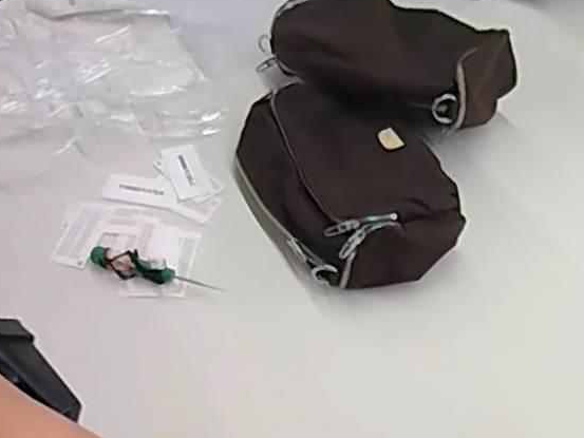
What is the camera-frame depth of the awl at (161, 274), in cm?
65.1
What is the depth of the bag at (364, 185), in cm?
69.6
